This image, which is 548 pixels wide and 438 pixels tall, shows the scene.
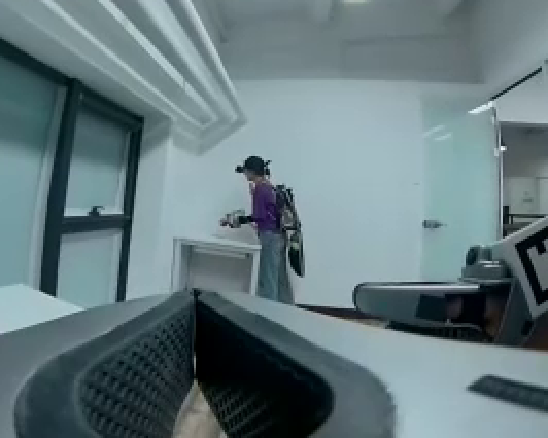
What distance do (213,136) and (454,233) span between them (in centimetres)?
285.1

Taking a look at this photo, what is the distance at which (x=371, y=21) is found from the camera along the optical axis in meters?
3.28

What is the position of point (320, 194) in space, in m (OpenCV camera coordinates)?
(0.494, -0.254, 3.382)

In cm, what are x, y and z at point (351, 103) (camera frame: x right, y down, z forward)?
(89.5, -123.4, 333.1)

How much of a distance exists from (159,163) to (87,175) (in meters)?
0.67

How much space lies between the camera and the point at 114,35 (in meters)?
1.37

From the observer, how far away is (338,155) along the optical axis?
11.018 feet

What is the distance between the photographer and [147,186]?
2446 millimetres

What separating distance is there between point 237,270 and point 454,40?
3.66 m

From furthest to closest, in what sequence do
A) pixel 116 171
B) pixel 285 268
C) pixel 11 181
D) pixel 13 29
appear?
pixel 285 268 → pixel 116 171 → pixel 11 181 → pixel 13 29

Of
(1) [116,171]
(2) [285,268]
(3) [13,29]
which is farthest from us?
(2) [285,268]

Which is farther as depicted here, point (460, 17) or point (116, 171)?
point (460, 17)

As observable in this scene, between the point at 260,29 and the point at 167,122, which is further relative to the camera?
the point at 260,29

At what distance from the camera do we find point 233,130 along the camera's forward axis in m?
3.40

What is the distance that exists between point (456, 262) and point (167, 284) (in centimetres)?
297.6

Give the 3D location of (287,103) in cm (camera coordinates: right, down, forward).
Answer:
(18.6, -127.6, 336.1)

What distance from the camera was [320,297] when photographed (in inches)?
134.84

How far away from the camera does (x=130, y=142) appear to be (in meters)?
2.37

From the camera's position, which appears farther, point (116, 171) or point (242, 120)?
point (242, 120)

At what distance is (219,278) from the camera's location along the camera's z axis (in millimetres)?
3283

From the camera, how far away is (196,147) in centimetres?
330.0

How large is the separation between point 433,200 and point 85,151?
3.36 meters

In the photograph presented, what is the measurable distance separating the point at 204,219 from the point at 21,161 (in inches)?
88.53
